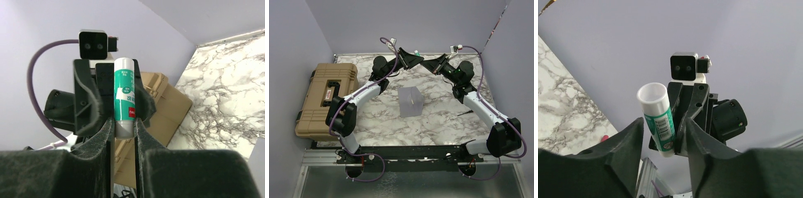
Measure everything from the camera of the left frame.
The distance between the lens and the surface at [160, 102] is 22.6in.
Seen from the camera, the green-and-white glue stick at [124, 92] lies at a depth of 5.6in.
The surface at [218, 44] has a depth from the camera of 27.2in.
The surface at [190, 147] is at a depth of 21.3in.
In the real scene, the surface at [160, 102] and the green-and-white glue stick at [124, 92] are separated by 17.5in, point to point.
